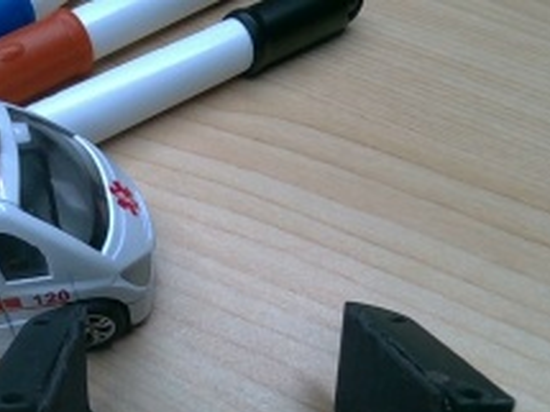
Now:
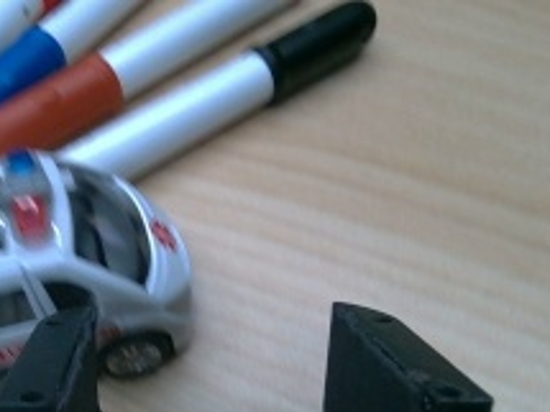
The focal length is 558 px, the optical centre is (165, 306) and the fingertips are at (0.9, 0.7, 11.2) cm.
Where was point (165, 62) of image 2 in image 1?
[139, 24]
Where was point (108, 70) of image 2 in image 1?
[79, 26]
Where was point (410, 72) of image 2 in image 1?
[396, 52]
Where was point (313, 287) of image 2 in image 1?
[285, 266]
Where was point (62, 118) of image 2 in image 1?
[24, 74]
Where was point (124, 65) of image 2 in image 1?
[96, 23]
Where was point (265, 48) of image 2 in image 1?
[247, 13]
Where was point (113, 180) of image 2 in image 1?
[73, 135]
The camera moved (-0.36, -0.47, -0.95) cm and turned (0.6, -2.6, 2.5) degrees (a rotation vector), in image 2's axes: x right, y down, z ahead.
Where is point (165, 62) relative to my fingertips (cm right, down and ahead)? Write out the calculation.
Match in image 1: (139, 24)
Lens distortion: small
Without the rotation = (139, 24) rotated by (-0.6, 2.6, -2.5) degrees = (152, 33)
Parallax in y = 33 − 62 = -29 px
Pixels from centre = 33 − 306 = -273 px
Depth = (focal length × move down − pixels from centre × move ahead) ÷ parallax = (558 × (-0.47) − (-273) × (-0.95)) ÷ (-29) = (-262.26 − 259.35) ÷ (-29) = -521.61 ÷ (-29) = 18.0 cm
Right of the camera = (x − centre x) × depth ÷ focal length = (165 − 165) × 18.0 ÷ 558 = 0.0 cm
Down from the camera = (y − centre y) × depth ÷ focal length = (62 − 306) × 18.0 ÷ 558 = -7.9 cm
From the fingertips = (right, down, depth) − fingertips = (0.0, -7.9, 18.0) − (0.9, 0.7, 11.2) = (-0.9, -8.6, 6.8) cm
Would closing now pinch that exact spot? no
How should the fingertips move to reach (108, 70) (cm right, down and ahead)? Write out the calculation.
Match in image 1: (79, 26)
Lens distortion: small
Without the rotation = (79, 26) rotated by (-0.6, 2.6, -2.5) degrees = (93, 38)
Parallax in y = 38 − 70 = -32 px
Pixels from centre = 38 − 306 = -268 px
Depth = (focal length × move down − pixels from centre × move ahead) ÷ parallax = (558 × (-0.47) − (-268) × (-0.95)) ÷ (-32) = (-262.26 − 254.6) ÷ (-32) = -516.86 ÷ (-32) = 16.2 cm
Right of the camera = (x − centre x) × depth ÷ focal length = (108 − 165) × 16.2 ÷ 558 = -1.7 cm
Down from the camera = (y − centre y) × depth ÷ focal length = (70 − 306) × 16.2 ÷ 558 = -6.9 cm
From the fingertips = (right, down, depth) − fingertips = (-1.7, -6.9, 16.2) − (0.9, 0.7, 11.2) = (-2.6, -7.6, 5.0) cm
Would closing now pinch that exact spot? no
